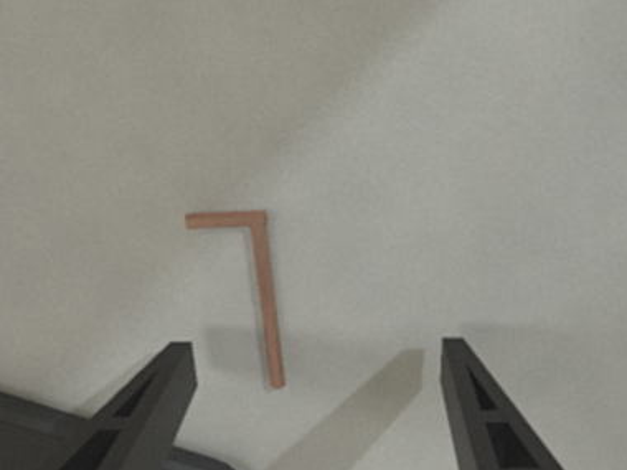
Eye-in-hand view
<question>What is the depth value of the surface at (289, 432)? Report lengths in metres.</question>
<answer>0.146 m.</answer>
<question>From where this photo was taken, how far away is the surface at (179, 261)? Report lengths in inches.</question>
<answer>5.2 in.</answer>
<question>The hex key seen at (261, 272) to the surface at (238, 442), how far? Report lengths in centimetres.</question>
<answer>4.8 cm.</answer>
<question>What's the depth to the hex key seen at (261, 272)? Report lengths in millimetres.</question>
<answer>128 mm.</answer>
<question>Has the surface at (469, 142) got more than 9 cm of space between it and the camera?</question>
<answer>Yes.</answer>
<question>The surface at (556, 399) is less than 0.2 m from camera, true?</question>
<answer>Yes.</answer>
